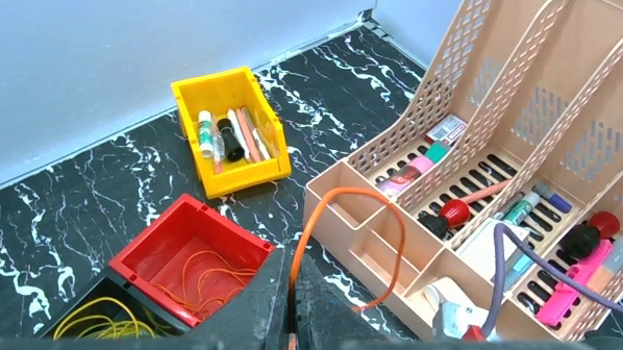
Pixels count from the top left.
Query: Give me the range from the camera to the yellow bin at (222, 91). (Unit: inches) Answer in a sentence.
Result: The yellow bin at (222, 91) is at a depth of 26.8 in.
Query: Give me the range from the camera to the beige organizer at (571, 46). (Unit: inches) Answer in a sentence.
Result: The beige organizer at (571, 46) is at a depth of 20.7 in.
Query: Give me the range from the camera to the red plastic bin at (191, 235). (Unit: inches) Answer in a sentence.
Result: The red plastic bin at (191, 235) is at a depth of 22.6 in.
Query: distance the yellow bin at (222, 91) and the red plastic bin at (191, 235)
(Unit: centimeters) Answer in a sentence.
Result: The 3D distance between the yellow bin at (222, 91) and the red plastic bin at (191, 235) comes to 23.8 cm.
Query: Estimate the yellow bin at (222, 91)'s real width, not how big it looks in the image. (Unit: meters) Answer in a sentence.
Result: From the image, the width of the yellow bin at (222, 91) is estimated at 0.121 m.
